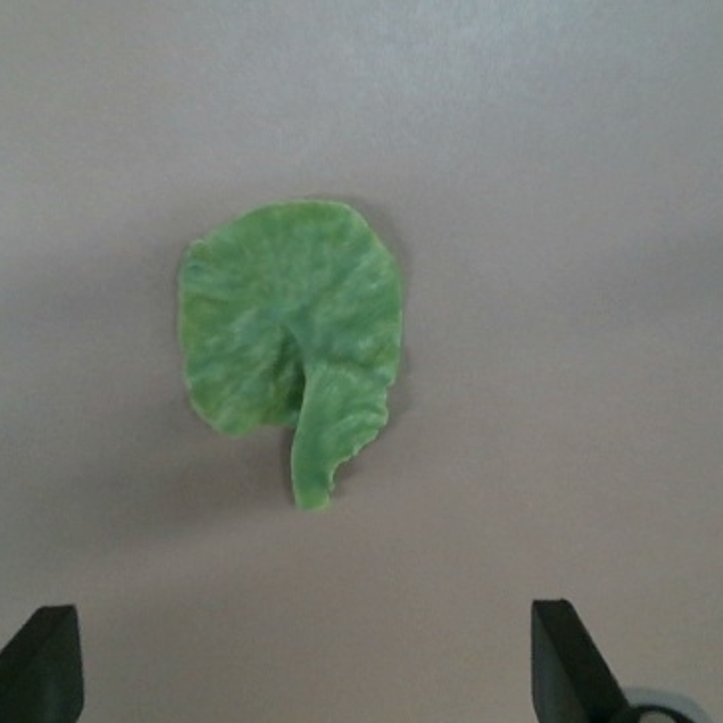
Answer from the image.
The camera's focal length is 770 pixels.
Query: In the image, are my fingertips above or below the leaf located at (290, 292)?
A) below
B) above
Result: A) below
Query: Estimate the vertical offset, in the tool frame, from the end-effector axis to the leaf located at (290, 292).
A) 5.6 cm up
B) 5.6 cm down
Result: A) 5.6 cm up
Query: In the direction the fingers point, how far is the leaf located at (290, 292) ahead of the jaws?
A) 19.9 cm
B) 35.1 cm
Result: A) 19.9 cm
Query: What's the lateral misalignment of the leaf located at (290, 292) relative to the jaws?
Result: 1.9 cm to the left.
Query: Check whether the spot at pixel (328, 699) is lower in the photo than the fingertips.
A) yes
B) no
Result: A) yes
